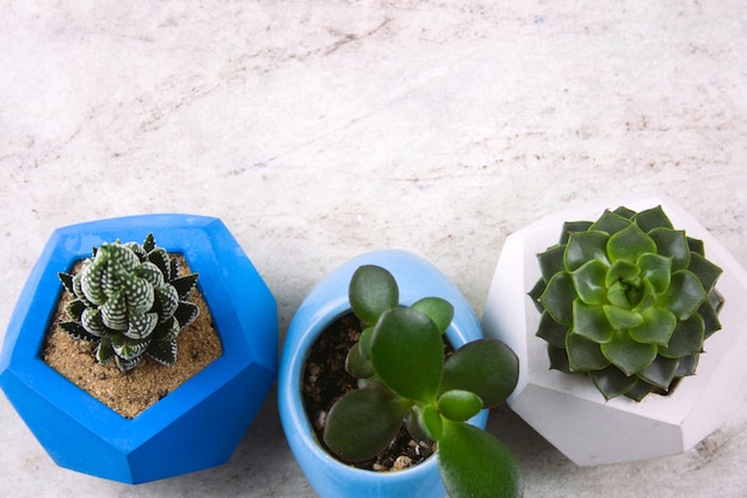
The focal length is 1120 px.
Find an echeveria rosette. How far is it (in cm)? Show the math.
Pixel: (628, 302)
Edge pixels: (587, 221), (668, 391)
Size in pixels = sqrt((668 - 587)**2 + (391 - 221)**2) = 188 px
Real size ~ 7.7 cm
Distance = focal length * real size / size in pixels = 1120 * 7.7 / 188 = 45.9 cm
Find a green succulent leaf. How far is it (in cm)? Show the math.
Pixel: (408, 354)
Edge pixels: (394, 308), (424, 401)
Size in pixels = sqrt((424 - 394)**2 + (401 - 308)**2) = 98 px
Real size ~ 3.6 cm
Distance = focal length * real size / size in pixels = 1120 * 3.6 / 98 = 41.1 cm
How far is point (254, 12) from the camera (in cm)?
66.6
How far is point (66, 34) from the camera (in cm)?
66.7
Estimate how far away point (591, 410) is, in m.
0.508
